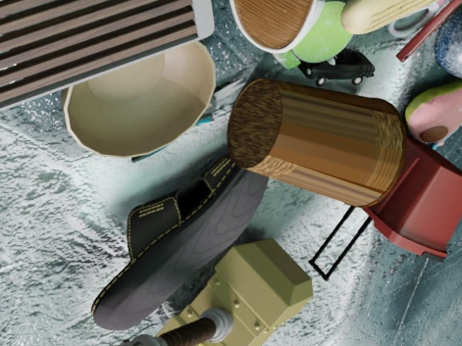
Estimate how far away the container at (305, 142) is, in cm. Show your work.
Edge pixels: (227, 127), (402, 159)
Real size across the view ≈ 20.1 cm
Apparent size = √((402 - 227)² + (159 - 127)²) = 178 px
Focal length ≈ 900 px
Distance from the camera = focal length × real size / apparent size = 900 × 20.1 / 178 = 101.6 cm
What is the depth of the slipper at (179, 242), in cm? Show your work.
Edge pixels: (95, 323), (267, 177)
Real size across the view ≈ 25.6 cm
Apparent size = √((267 - 95)² + (323 - 177)²) = 226 px
Distance from the camera = focal length × real size / apparent size = 900 × 25.6 / 226 = 101.9 cm
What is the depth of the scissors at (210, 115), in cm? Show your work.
Edge pixels: (139, 161), (245, 77)
Real size across the view ≈ 14.6 cm
Apparent size = √((245 - 139)² + (161 - 77)²) = 135 px
Distance from the camera = focal length × real size / apparent size = 900 × 14.6 / 135 = 97.3 cm
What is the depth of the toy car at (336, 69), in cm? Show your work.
Edge pixels: (298, 67), (373, 65)
Real size across the view ≈ 8.6 cm
Apparent size = √((373 - 298)² + (67 - 65)²) = 75 px
Distance from the camera = focal length × real size / apparent size = 900 × 8.6 / 75 = 103.2 cm
